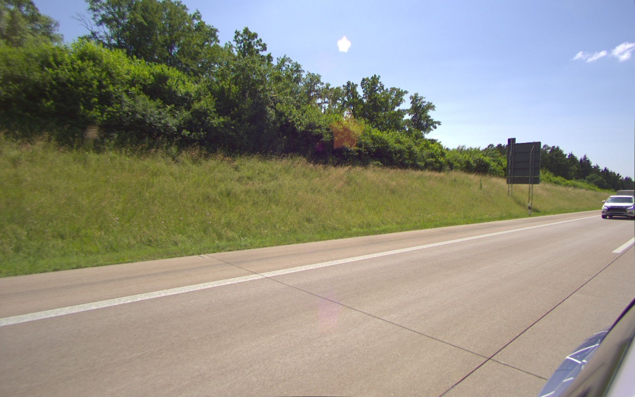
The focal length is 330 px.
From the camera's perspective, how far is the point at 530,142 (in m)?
36.1

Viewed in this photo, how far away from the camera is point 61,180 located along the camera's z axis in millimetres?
11436

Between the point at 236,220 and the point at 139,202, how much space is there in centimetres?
340

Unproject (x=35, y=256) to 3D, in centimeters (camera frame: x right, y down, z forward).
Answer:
(-691, 148, 817)

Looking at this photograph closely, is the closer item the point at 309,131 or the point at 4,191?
the point at 4,191

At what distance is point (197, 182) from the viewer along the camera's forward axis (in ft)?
48.5

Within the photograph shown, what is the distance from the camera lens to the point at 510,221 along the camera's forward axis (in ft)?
62.3

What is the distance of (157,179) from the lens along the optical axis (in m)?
13.3

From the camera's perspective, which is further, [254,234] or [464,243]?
[254,234]

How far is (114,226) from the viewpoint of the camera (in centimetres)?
1012

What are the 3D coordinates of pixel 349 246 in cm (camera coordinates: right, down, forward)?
(105, 143, 947)

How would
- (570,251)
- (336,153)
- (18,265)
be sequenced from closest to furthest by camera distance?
(18,265) < (570,251) < (336,153)

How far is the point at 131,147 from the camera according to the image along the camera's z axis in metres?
15.2

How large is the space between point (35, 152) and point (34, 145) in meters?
0.61

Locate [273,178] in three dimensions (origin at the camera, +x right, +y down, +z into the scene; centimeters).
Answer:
(-224, -87, 1845)

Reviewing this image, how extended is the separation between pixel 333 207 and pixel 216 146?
7.51m

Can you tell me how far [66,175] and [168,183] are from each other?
3.44 metres

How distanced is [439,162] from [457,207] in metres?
11.4

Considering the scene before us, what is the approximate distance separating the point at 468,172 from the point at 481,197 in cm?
819

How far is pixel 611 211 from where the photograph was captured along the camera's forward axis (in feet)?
76.8

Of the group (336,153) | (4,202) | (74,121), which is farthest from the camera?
(336,153)

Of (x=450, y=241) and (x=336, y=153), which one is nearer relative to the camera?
(x=450, y=241)

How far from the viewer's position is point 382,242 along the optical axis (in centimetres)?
1027
